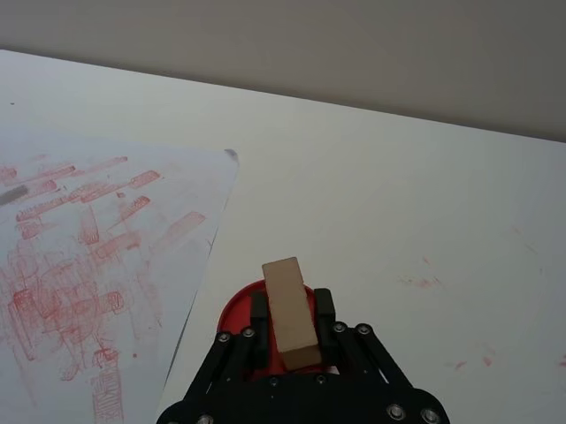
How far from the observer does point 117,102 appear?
1.075 ft

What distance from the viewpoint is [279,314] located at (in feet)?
0.511

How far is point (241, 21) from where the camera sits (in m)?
0.307

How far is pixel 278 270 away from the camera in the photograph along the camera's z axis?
17.0 cm

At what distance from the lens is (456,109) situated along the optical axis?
31.7cm

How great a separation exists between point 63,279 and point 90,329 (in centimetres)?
4.0

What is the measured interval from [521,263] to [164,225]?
243 millimetres

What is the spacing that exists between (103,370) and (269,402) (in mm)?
117

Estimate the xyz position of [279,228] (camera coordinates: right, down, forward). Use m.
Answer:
(-0.001, 0.011, 0.245)

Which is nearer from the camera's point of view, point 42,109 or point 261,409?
point 261,409

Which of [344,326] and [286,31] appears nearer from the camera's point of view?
[344,326]

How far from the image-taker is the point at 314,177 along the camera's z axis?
0.909ft

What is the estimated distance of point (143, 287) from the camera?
20.8 cm

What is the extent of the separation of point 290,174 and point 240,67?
13.8 cm

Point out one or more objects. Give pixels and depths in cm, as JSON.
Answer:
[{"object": "red disc", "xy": [237, 313], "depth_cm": 18.7}, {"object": "stamp", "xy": [285, 286], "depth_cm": 16.4}]

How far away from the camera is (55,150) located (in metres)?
0.282

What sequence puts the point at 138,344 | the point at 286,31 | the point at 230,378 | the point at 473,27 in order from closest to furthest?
the point at 230,378 → the point at 138,344 → the point at 473,27 → the point at 286,31

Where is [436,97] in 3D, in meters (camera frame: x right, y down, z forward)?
(0.140, -0.104, 0.313)
